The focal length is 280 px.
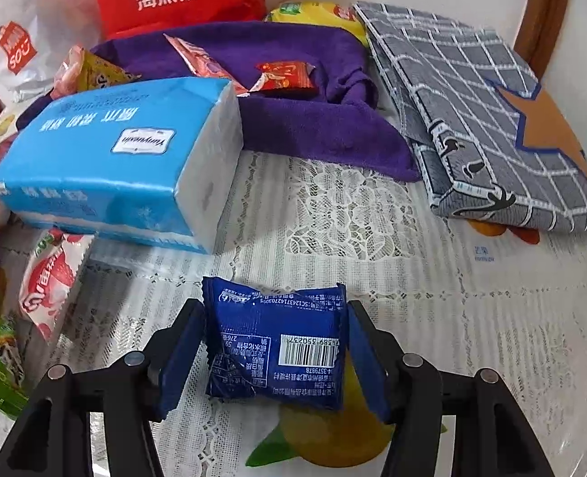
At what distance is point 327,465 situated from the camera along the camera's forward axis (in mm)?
85

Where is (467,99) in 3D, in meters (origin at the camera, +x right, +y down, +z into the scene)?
(0.166, -0.128, 0.200)

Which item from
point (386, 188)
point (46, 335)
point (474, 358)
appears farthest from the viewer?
point (386, 188)

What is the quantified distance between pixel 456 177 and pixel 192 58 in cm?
24.8

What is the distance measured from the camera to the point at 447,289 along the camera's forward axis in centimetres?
13.3

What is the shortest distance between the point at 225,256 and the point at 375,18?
0.280m

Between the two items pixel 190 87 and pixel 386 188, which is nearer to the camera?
pixel 190 87

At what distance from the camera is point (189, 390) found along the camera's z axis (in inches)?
4.00

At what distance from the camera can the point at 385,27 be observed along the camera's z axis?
0.206 meters

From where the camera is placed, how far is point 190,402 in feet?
0.323

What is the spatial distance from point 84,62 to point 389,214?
296mm

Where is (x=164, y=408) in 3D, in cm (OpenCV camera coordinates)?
(-3.5, 4.8, 6.1)

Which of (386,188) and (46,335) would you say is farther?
(386,188)

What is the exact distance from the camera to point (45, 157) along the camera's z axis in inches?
3.76

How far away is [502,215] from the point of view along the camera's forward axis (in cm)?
13.8

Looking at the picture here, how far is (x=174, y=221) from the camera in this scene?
105 millimetres

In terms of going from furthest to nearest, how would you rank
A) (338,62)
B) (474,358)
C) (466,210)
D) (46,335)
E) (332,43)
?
(332,43) > (338,62) > (466,210) > (474,358) > (46,335)

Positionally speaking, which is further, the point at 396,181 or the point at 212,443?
the point at 396,181

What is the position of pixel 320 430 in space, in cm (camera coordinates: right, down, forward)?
(1.3, 7.9, 9.5)

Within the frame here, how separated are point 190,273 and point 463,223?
6.49 inches

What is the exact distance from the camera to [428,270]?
0.139 m

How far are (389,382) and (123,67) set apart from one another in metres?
0.421

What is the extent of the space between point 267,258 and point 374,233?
0.060m
